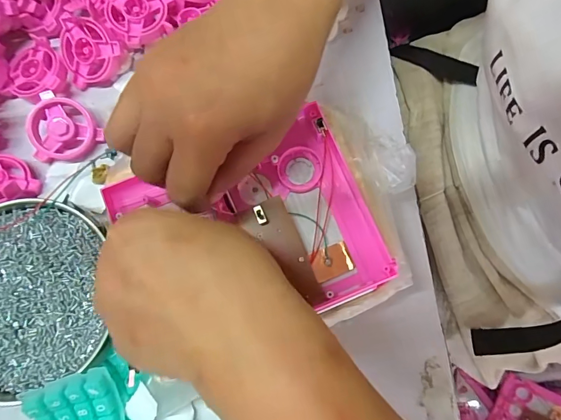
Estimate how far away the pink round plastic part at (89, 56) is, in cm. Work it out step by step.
Edges: (84, 16), (84, 90)
Real size ≈ 6.1 cm
Size in the image = 90 − 16 = 74 px
Focal length ≈ 380 px
Depth = focal length × real size ÷ size in the image = 380 × 6.1 ÷ 74 = 31.3 cm
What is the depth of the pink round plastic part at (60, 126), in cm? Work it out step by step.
Edges: (25, 130), (102, 130)
Real size ≈ 6.2 cm
Size in the image = 102 − 25 = 77 px
Depth = focal length × real size ÷ size in the image = 380 × 6.2 ÷ 77 = 30.6 cm
